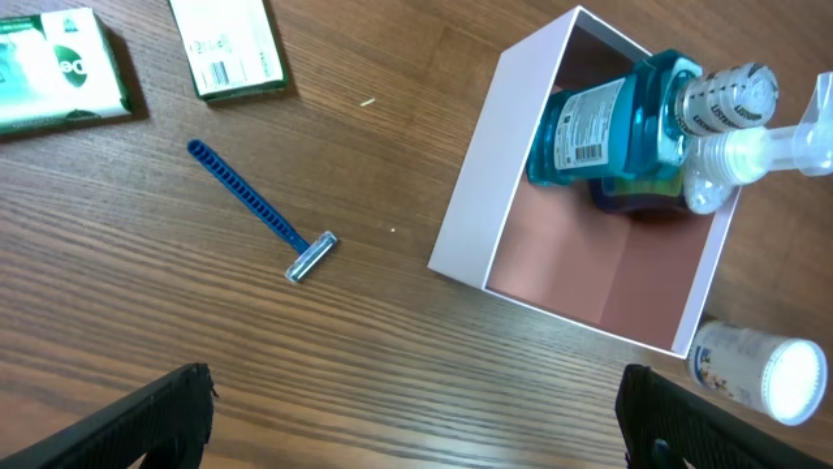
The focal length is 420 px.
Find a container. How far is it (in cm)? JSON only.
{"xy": [499, 183], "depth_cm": 27.9}
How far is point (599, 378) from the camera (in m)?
0.407
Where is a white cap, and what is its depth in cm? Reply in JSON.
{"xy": [786, 378], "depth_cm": 38.3}
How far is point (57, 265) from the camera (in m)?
0.260
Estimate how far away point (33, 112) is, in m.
0.232
